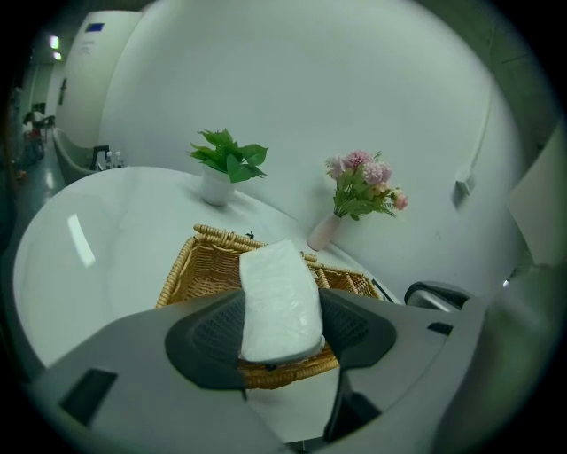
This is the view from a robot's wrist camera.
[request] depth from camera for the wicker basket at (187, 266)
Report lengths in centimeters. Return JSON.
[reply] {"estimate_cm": 11.1}
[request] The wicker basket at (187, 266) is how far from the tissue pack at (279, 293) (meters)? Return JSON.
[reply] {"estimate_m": 0.093}
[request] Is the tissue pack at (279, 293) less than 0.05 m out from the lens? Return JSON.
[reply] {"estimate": false}
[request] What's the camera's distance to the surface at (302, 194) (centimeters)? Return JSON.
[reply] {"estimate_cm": 49.6}
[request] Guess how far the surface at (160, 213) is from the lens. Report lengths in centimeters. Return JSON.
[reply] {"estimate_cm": 24.3}
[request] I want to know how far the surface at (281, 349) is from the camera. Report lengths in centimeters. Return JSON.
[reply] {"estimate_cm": 6.5}
